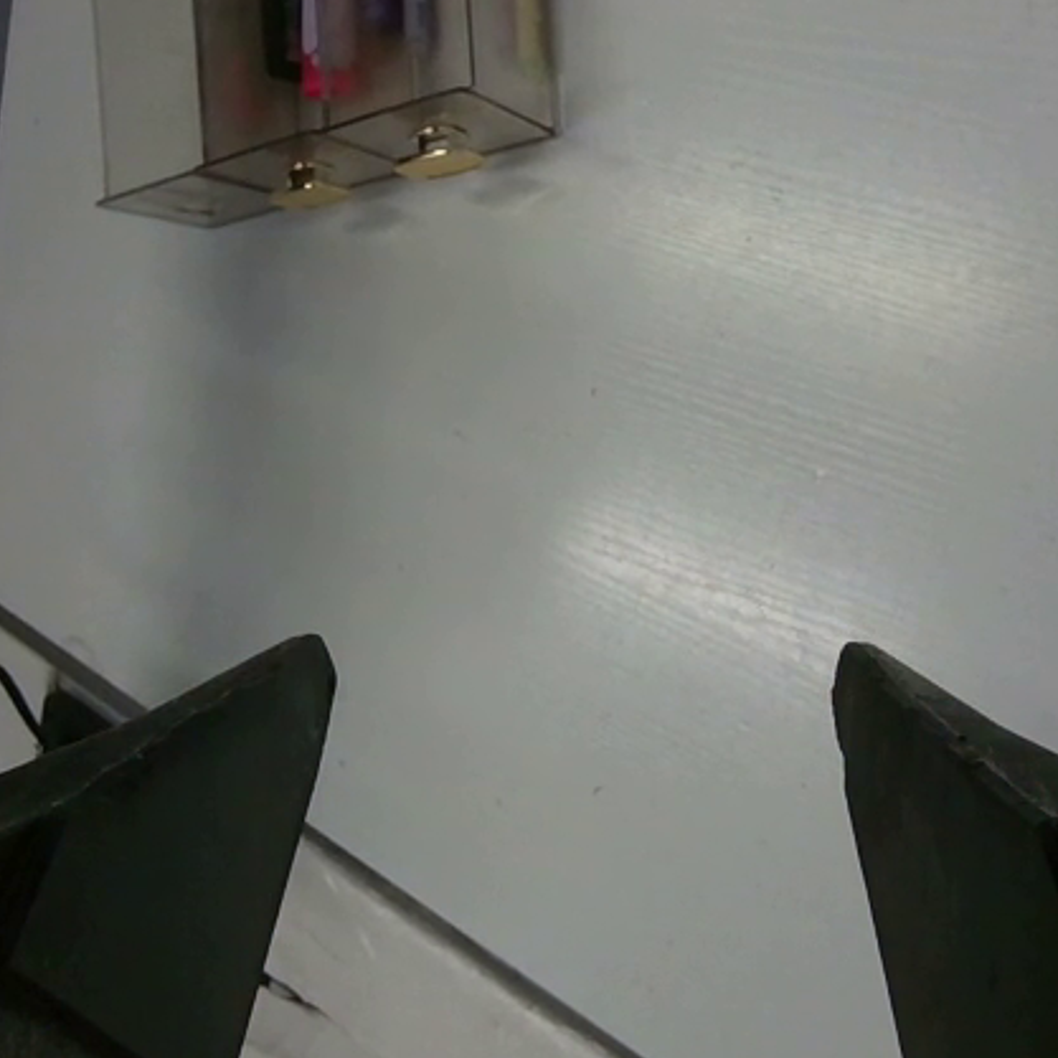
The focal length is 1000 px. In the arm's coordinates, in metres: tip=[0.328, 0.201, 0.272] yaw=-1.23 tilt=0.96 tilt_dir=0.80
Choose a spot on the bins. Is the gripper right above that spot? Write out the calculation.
Bins: pixel (328, 87)
Spot straight below the gripper: (975, 564)
Error right in the picture ≈ -0.285 m
Error up in the picture ≈ 0.216 m
Picture right, in the arm's axes = (cos(yaw), sin(yaw)) = (cos(-1.23), sin(-1.23)) = (0.334, -0.942)
Picture up, in the arm's axes = (-sin(yaw), cos(yaw)) = (0.942, 0.334)
Move = error right × picture right + error up × picture up = -0.285 × (0.334, -0.942) + 0.216 × (0.942, 0.334) = (0.108, 0.341) m
Goal = tip + move = (0.328, 0.201) + (0.108, 0.341) = (0.436, 0.542) m
Length of the move = √(0.108² + 0.341²) = 0.358 m
Lined up (within 0.02 m)? 0.358 ≥ 0.02, so no
